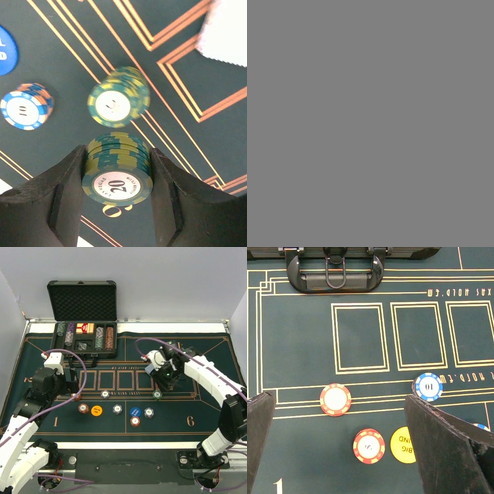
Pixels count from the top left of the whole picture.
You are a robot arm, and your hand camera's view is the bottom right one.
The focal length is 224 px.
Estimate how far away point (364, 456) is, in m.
0.28
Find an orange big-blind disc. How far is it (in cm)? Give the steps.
Position in the image: (400, 445)
Opposite edges: (396, 429), (405, 463)
Size in the image = √((405 - 396)² + (463 - 429)²) = 35 px
Real size ≈ 4.6 cm
Distance from the camera = focal length · real size / size in the image = 224 · 4.6 / 35 = 29.4 cm
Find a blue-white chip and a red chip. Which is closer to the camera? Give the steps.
Blue-white chip: at (428, 386), depth ≈ 31.1 cm
Red chip: at (336, 399), depth ≈ 27.6 cm
Comparison: 27.6 < 31.1
Closer to the camera: red chip
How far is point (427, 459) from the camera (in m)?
0.11
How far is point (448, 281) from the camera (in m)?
0.36
